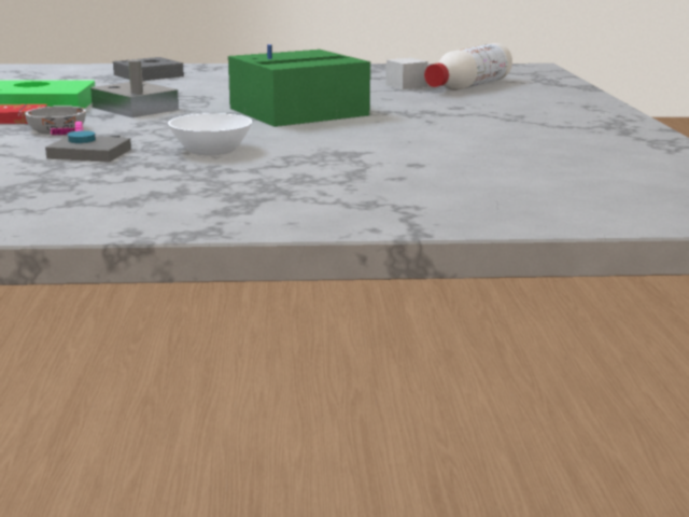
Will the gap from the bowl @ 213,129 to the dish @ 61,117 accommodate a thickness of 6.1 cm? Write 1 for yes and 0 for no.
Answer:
1
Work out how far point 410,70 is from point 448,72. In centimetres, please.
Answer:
6.6 cm
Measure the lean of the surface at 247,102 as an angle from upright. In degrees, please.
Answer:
0 degrees
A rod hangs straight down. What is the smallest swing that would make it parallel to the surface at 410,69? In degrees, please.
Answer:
1 degree
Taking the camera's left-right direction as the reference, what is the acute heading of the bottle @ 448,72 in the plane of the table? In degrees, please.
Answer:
52 degrees
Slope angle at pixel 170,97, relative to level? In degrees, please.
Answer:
90 degrees
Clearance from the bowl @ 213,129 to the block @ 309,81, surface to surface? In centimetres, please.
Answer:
7.9 cm
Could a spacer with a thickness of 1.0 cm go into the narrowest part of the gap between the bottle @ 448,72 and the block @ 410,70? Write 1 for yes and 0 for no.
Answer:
1
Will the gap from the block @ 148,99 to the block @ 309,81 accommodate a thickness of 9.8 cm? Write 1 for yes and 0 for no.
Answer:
0
